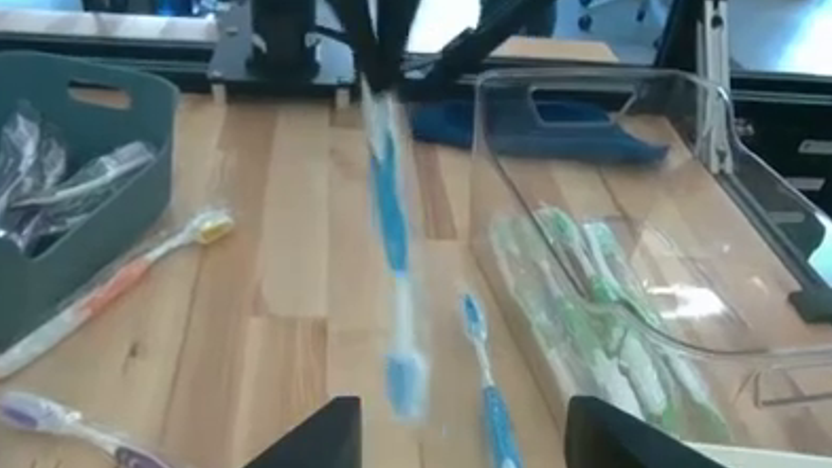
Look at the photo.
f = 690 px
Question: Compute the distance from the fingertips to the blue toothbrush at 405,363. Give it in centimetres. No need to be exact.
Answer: 27

